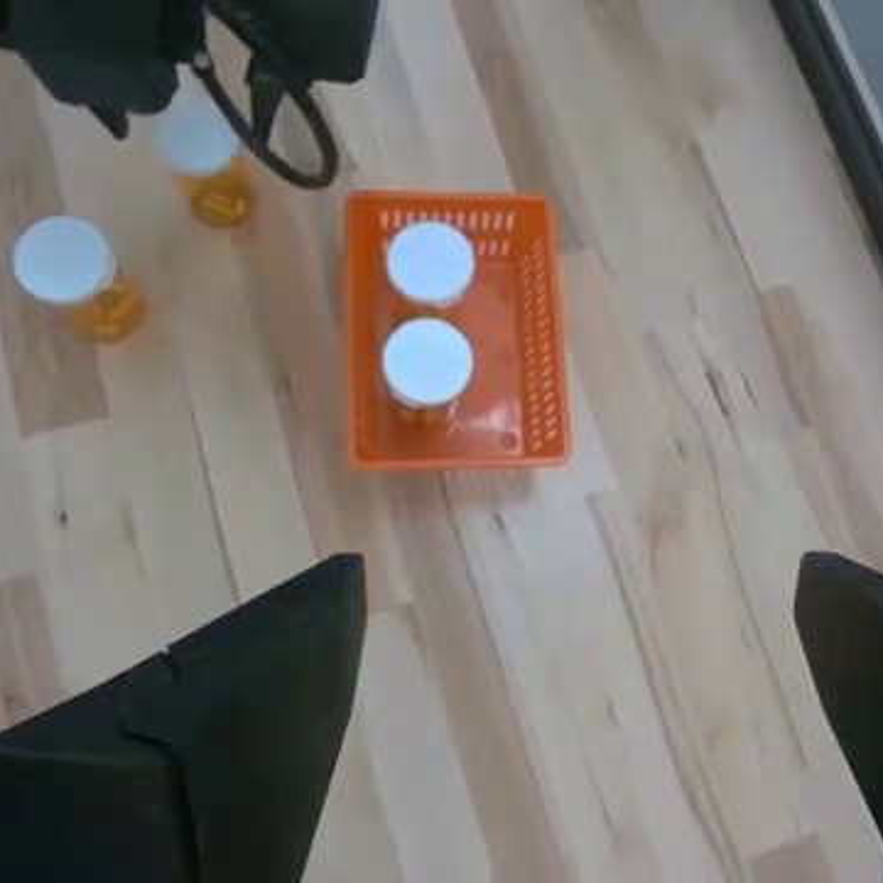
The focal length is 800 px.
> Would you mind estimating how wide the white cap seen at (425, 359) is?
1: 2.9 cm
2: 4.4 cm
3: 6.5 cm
2
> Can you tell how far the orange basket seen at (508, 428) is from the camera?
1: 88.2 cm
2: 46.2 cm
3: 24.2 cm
2
